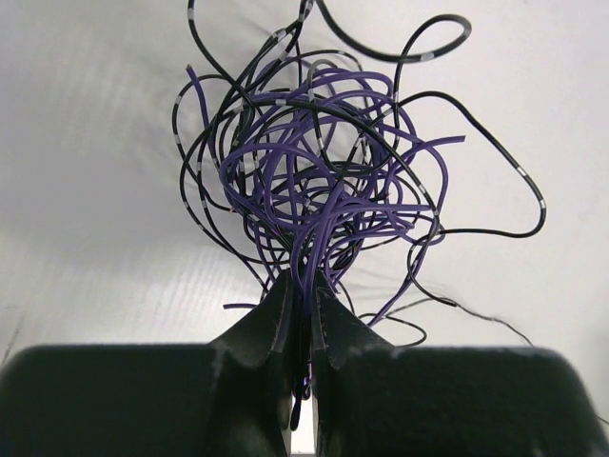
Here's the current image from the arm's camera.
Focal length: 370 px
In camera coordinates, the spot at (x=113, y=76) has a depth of 14.3 cm.
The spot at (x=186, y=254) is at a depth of 17.5 cm.
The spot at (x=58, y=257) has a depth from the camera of 15.5 cm.
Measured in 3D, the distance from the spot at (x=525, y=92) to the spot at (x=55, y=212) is 26.8 cm.
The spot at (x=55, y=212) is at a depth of 15.0 cm.
